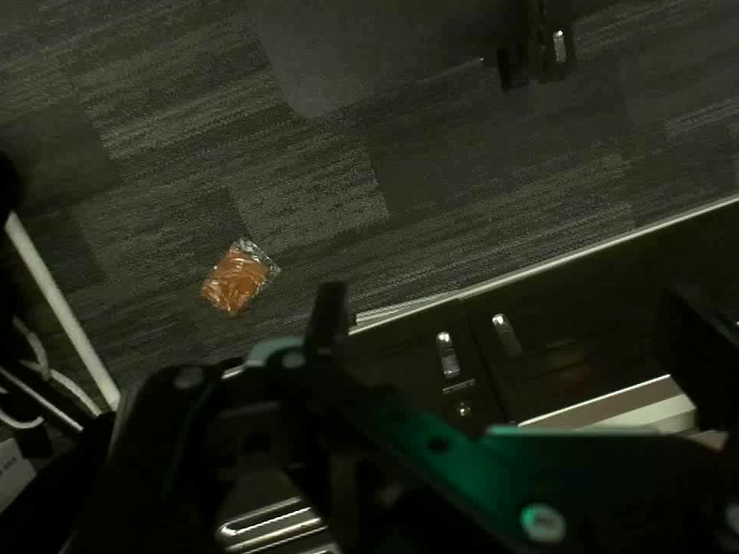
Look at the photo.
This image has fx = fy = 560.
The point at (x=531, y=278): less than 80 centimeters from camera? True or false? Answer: false
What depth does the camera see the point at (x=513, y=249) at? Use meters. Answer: 1.322 meters
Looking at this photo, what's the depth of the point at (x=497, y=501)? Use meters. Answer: 0.069 meters
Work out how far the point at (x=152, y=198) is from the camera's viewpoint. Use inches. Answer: 50.4 inches
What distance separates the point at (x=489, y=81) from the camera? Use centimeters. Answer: 118.2 centimeters
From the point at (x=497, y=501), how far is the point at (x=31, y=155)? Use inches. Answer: 56.2 inches
